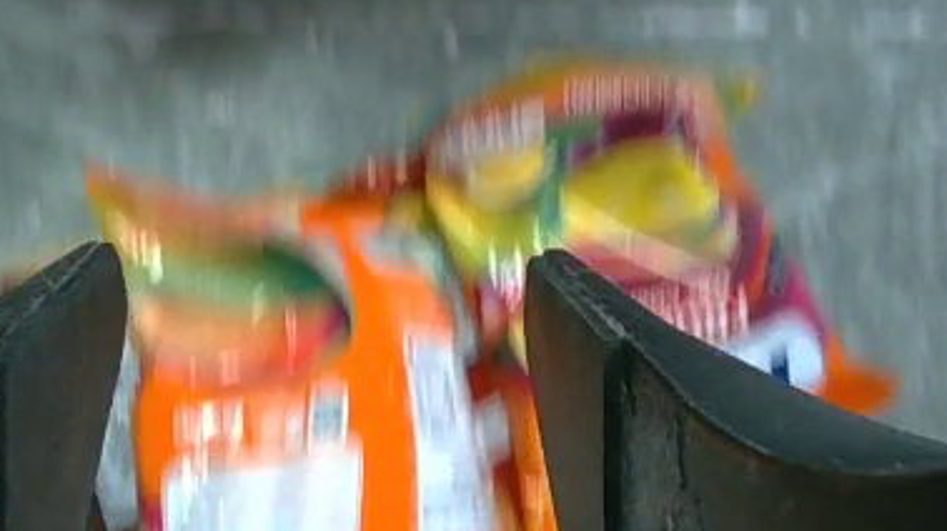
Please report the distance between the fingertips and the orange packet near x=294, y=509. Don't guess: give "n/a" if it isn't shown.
12 cm

